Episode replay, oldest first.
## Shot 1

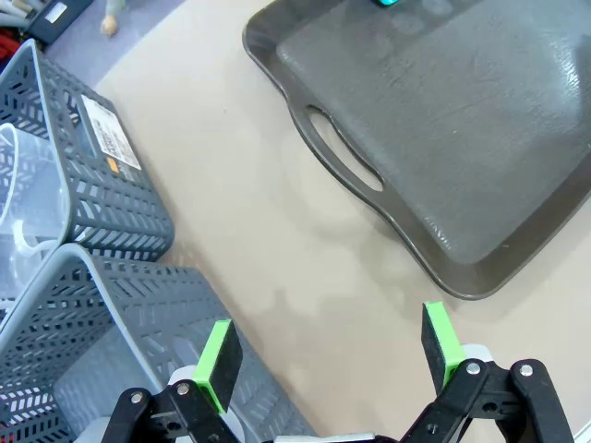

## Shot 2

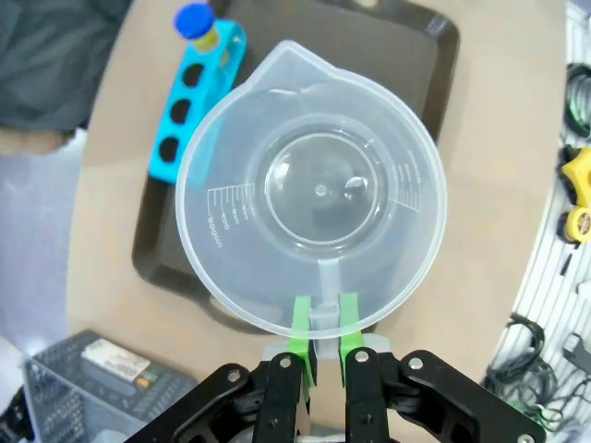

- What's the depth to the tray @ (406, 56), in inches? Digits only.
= 13.1
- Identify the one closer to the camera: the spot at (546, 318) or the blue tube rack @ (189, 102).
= blue tube rack @ (189, 102)
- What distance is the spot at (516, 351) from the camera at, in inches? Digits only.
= 19.9
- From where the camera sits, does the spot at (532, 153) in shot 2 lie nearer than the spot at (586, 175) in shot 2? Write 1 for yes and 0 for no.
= 1
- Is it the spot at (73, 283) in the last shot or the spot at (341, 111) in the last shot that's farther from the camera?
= spot at (73, 283) in the last shot
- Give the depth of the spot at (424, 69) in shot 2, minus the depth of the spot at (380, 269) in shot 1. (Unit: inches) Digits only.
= 3.7
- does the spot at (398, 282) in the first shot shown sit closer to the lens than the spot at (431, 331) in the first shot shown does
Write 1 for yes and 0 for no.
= 0
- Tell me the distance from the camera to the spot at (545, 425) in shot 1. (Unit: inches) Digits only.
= 2.3
